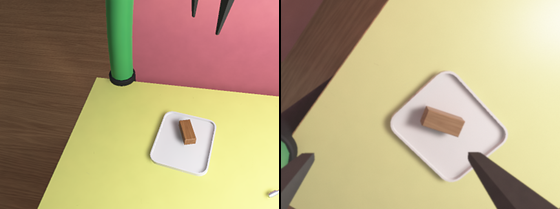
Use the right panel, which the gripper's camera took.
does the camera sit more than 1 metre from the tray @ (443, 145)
Nope

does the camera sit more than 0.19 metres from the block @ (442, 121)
Yep

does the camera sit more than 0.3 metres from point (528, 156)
Yep

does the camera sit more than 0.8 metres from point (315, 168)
Nope

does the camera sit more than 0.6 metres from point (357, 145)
Nope

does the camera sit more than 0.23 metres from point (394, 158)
Yep

